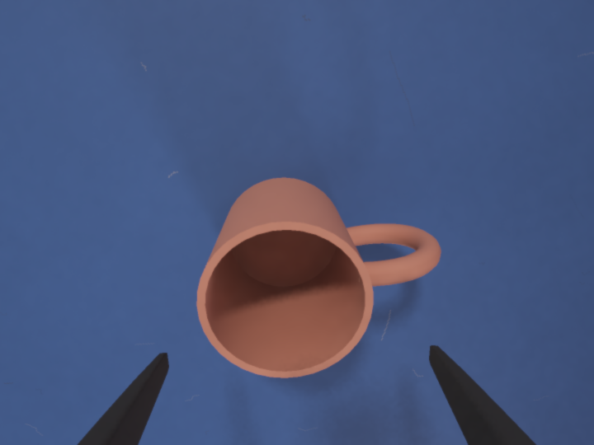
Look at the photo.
Prompt: Could you figure out which of point (323, 293) and point (71, 424) is farther away?
Response: point (71, 424)

Prompt: Depth reading at the mug at (297, 279)? Answer in inches. A rough figure will do. Number only.
Response: 9

Prompt: Which of point (390, 363) and point (348, 119) is the camera farther from?
Response: point (390, 363)

Prompt: Say how far point (348, 119) is from the mug at (297, 279). Answer in inches. A rough figure will do. Number only.
Response: 4

Prompt: Need depth of point (433, 14) from the camera. Answer in inches. A rough figure will do. Number only.
Response: 7

